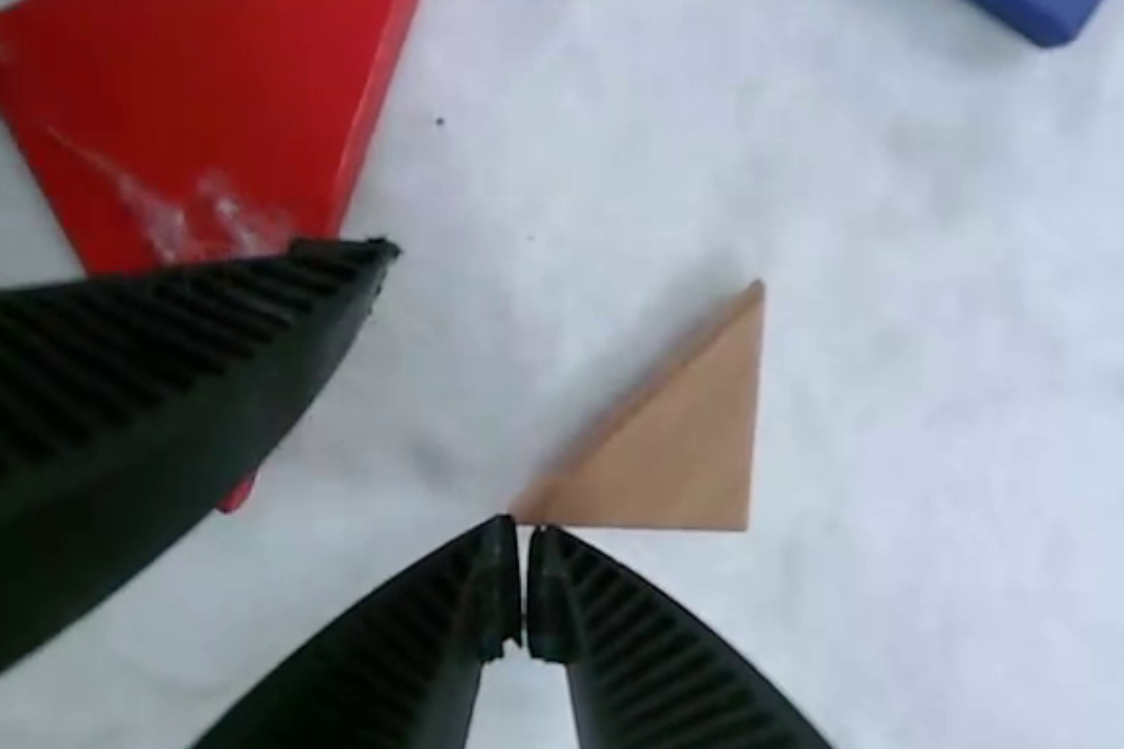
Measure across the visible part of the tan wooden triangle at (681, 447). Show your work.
Physical size ≈ 2.7 cm
Endpoints: (631, 392), (748, 522)
Size in the image = √((748 − 631)² + (522 − 392)²) = 175 px
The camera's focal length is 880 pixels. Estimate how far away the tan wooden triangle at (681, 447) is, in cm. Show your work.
Depth = focal length × physical size / size in the image = 880 × 2.7 / 175 = 13.6 cm
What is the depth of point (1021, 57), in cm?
12.5
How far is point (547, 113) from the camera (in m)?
0.129
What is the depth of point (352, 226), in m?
0.135
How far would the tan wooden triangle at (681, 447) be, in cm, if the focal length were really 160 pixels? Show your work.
Depth = focal length × physical size / size in the image = 160 × 2.7 / 175 = 2.5 cm
